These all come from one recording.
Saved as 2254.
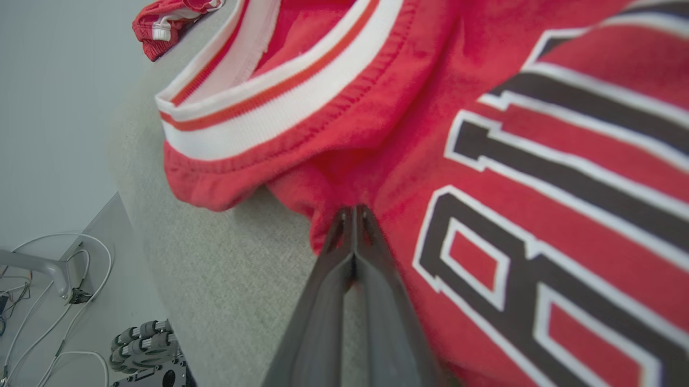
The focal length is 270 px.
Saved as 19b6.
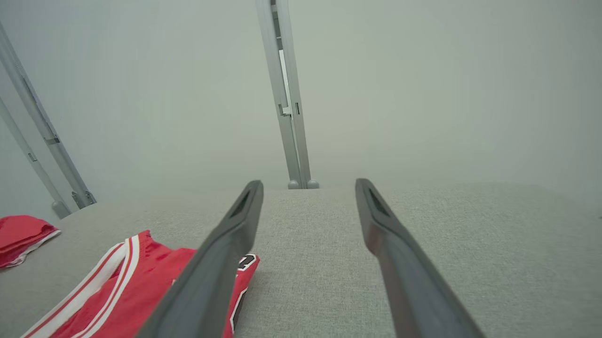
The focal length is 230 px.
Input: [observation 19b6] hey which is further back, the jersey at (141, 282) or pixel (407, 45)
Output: Pixel (407, 45).
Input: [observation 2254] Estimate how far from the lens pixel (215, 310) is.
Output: 135 millimeters.
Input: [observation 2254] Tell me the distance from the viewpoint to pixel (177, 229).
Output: 180 millimeters.
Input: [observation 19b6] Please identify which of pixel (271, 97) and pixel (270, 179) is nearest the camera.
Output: Pixel (271, 97).
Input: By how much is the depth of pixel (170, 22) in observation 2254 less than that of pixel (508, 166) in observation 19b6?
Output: 308 millimeters.
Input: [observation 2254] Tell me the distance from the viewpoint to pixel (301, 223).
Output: 125 millimeters.
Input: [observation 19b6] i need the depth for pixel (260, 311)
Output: 243 millimeters.
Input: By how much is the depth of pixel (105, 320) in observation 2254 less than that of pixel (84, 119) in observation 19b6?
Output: 129 millimeters.
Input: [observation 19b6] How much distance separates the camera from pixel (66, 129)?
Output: 904 millimeters.
